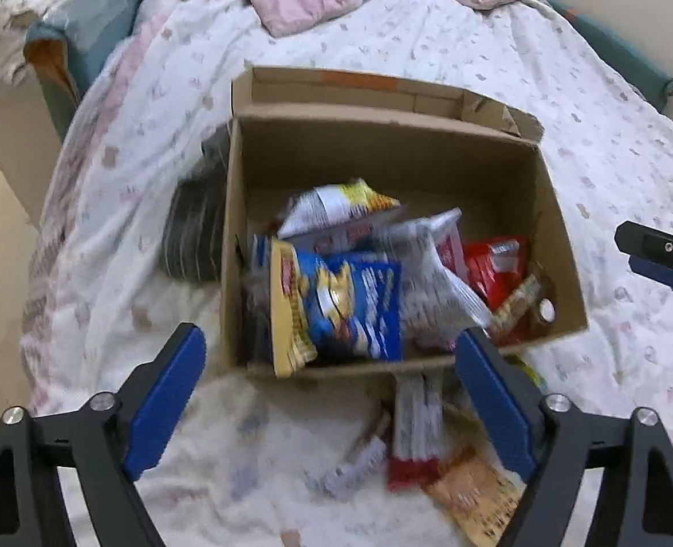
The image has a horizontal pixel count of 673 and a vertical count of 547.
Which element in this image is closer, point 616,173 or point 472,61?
point 616,173

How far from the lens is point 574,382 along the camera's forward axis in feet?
0.94

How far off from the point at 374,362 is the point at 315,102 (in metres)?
0.32

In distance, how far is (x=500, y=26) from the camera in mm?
830

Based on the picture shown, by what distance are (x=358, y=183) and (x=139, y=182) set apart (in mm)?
257

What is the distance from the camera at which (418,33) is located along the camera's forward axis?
2.129ft

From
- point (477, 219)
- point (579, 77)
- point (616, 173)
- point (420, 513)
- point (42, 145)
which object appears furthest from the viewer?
point (579, 77)

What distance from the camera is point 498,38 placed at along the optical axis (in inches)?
31.23

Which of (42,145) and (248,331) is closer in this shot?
(248,331)

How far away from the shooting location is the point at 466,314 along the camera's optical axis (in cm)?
25.8

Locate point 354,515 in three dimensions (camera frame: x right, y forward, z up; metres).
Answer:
(0.014, 0.220, -0.183)

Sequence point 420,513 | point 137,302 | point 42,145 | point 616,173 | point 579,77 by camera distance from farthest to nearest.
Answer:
point 579,77, point 42,145, point 616,173, point 137,302, point 420,513

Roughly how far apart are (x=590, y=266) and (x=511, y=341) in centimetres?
19.1

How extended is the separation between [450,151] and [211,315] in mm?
260

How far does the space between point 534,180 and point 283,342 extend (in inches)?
10.86

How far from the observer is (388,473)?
9.53 inches

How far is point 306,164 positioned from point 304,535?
0.30m

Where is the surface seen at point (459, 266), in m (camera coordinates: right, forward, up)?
(0.109, 0.301, 0.005)

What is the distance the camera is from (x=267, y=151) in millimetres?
277

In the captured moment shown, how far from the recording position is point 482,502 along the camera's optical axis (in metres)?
0.21

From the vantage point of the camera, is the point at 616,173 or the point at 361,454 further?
the point at 616,173

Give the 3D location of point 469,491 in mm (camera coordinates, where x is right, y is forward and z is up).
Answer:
(101, 220, -170)

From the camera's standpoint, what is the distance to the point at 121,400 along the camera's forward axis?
2.75 inches
